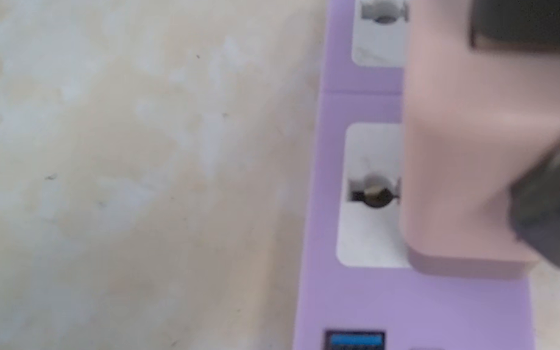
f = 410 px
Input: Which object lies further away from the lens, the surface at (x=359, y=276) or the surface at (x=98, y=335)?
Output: surface at (x=98, y=335)
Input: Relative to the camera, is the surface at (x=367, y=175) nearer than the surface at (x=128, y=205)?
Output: Yes
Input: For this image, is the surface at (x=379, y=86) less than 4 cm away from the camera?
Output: No
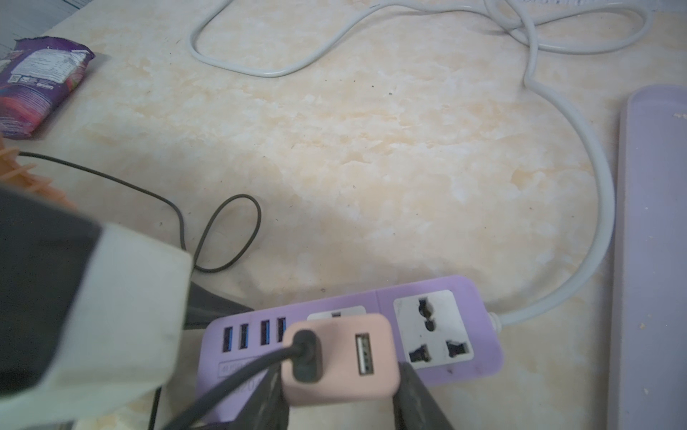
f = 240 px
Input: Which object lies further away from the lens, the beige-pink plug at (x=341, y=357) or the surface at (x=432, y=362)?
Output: surface at (x=432, y=362)
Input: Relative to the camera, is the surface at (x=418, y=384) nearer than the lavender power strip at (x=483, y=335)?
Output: Yes
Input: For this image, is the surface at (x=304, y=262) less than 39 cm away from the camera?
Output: Yes
